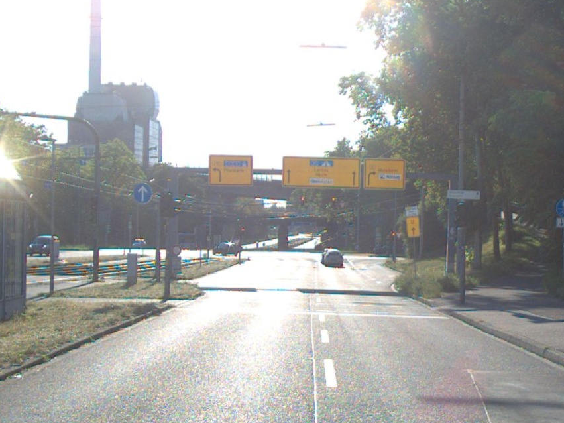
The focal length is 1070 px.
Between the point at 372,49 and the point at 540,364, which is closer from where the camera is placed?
the point at 540,364

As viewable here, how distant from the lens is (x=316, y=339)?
18.5 metres

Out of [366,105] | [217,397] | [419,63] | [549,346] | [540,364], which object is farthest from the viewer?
[366,105]

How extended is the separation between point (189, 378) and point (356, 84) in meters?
52.8

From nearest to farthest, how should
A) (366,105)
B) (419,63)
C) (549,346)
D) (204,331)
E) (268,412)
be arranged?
1. (268,412)
2. (549,346)
3. (204,331)
4. (419,63)
5. (366,105)

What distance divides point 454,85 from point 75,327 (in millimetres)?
48337

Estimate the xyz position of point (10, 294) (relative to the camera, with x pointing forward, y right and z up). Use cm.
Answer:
(2248, -549, -163)

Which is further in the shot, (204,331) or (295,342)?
(204,331)

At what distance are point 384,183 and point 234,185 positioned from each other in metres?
8.63

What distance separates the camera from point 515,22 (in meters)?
52.1

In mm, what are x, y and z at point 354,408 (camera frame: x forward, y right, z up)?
(10343, 708, -1826)

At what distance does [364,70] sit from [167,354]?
49.7 m

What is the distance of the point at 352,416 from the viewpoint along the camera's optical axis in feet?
32.0

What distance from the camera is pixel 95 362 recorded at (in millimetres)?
14286

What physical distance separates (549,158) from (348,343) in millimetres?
22888

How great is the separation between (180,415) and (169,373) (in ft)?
11.3

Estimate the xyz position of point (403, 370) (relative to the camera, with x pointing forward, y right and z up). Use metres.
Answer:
(13.95, 1.59, -1.99)

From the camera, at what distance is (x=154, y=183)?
3293 centimetres

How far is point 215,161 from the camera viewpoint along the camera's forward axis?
2455 inches

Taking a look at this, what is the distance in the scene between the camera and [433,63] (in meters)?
59.9

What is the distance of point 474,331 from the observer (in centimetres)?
2162

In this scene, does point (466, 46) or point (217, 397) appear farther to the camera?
point (466, 46)

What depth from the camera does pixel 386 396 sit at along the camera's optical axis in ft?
37.1
